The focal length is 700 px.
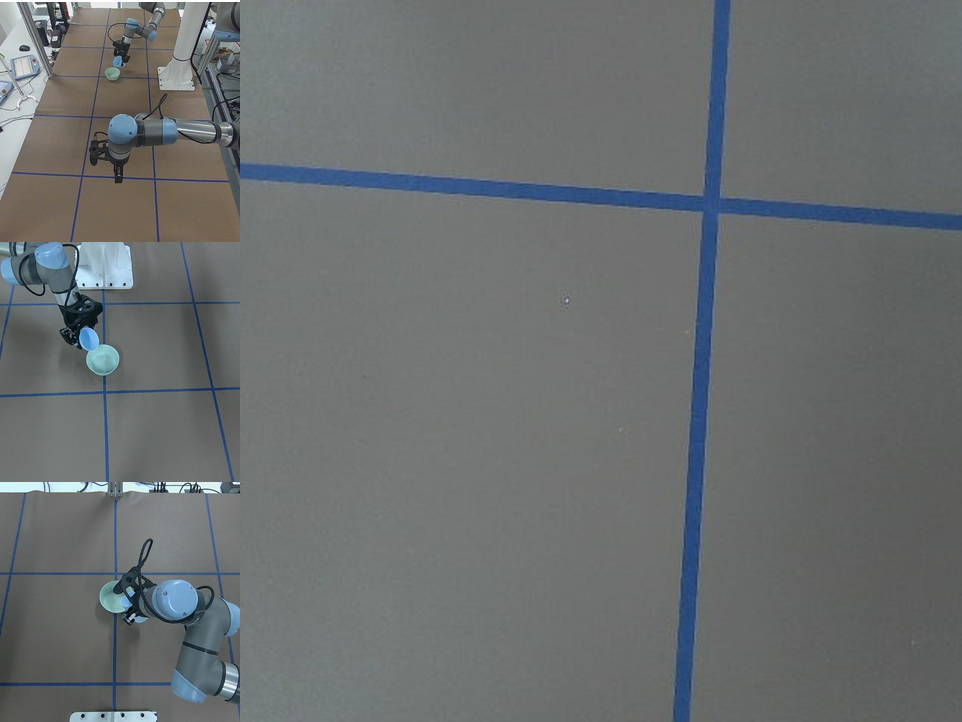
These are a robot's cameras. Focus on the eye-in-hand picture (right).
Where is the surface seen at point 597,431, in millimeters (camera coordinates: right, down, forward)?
(-2, 43, 428)

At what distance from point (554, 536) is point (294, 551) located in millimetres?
156

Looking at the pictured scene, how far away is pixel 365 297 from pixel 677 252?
0.194 m

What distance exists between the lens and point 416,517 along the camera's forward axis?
422mm

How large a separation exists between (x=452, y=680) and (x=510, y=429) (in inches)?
6.09

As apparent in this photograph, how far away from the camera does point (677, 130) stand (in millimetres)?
438

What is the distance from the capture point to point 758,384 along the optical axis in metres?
0.433

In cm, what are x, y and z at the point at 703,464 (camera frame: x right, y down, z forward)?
(6.2, 6.3, 42.9)

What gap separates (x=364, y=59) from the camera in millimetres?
434

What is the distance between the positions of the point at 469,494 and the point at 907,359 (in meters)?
0.283

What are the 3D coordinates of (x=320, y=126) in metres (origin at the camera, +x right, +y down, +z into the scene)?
(-0.174, -0.145, 0.431)

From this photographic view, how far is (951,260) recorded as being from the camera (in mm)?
440

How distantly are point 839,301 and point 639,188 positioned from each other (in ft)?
0.469

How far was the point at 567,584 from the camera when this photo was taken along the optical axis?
423mm

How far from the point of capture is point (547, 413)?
0.428m

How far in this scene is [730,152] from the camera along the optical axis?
438 mm

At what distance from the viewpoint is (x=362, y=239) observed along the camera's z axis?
0.429 meters

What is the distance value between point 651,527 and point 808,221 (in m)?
0.213
